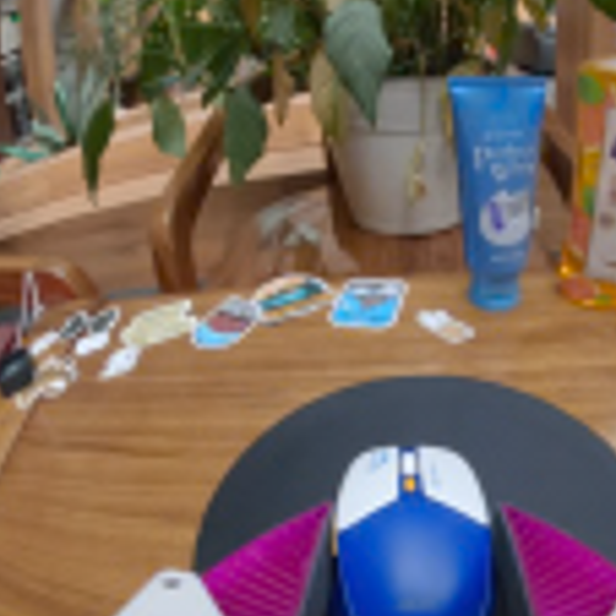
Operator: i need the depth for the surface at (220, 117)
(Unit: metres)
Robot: 0.874 m, roughly.
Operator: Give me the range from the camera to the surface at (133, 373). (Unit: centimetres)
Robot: Around 32.9 cm.
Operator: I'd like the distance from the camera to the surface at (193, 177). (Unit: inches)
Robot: 29.3 in, roughly.
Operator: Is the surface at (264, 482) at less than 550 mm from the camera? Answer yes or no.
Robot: yes
